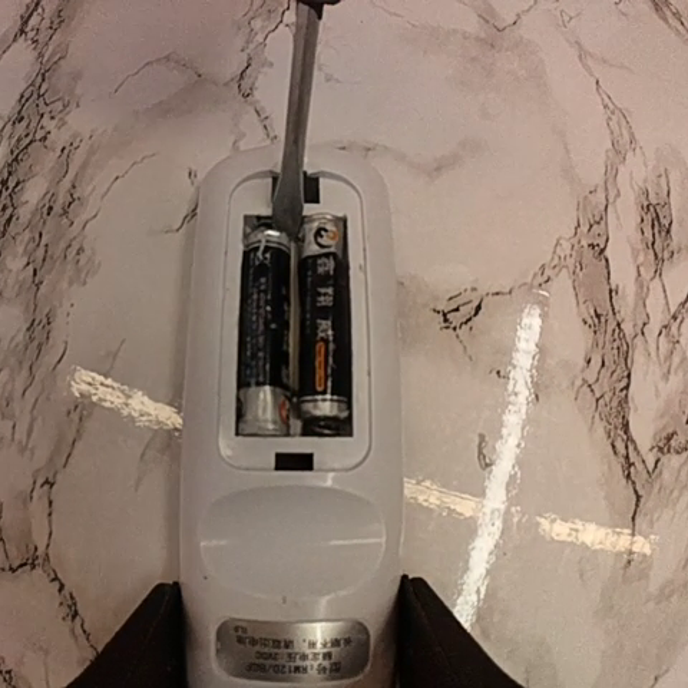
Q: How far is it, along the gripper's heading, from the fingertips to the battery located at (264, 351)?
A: 0.7 in
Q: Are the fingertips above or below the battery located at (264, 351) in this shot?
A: below
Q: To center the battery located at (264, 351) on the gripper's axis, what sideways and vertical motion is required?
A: left by 0.2 in, up by 2.0 in
